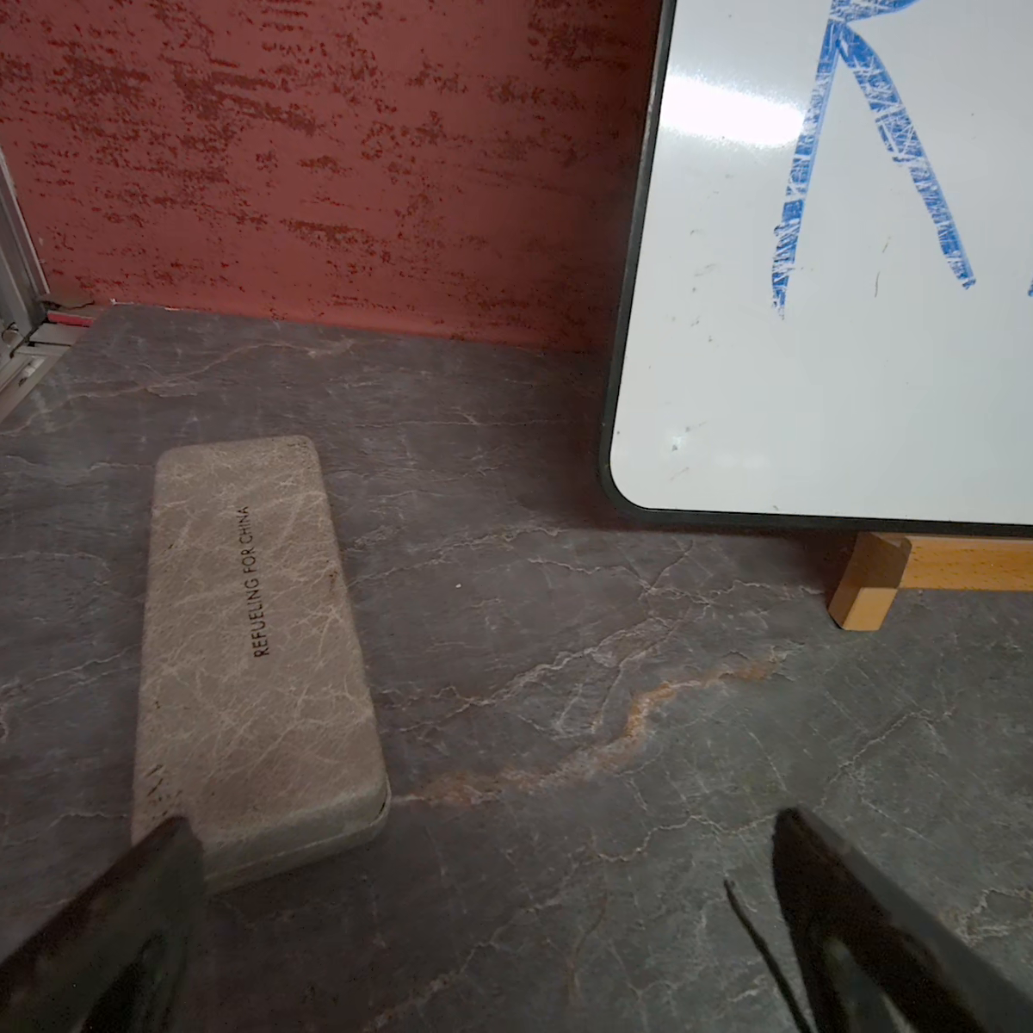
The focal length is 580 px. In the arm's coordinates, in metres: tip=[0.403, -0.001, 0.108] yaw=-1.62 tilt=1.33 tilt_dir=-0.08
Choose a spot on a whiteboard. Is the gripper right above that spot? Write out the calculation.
Whiteboard: at (971, 306)
Spot straight below the gripper: (441, 994)
Gap right in the image ≈ 0.183 m
Gap up in the image ≈ 0.175 m
Image right, in the arm's axes = (cos(yaw), sin(yaw)) = (cos(-1.62), sin(-1.62)) = (-0.049, -0.999)
Image up, in the arm's axes = (-sin(yaw), cos(yaw)) = (0.999, -0.049)
Move = gap right × image right + gap up × image up = 0.183 × (-0.049, -0.999) + 0.175 × (0.999, -0.049) = (0.166, -0.191) m
New position = tip + move = (0.403, -0.001) + (0.166, -0.191) = (0.569, -0.192) m
Distance to move = √(0.166² + (-0.191)²) = 0.253 m
Lined up (within 0.02 m)? 0.253 ≥ 0.02, so no
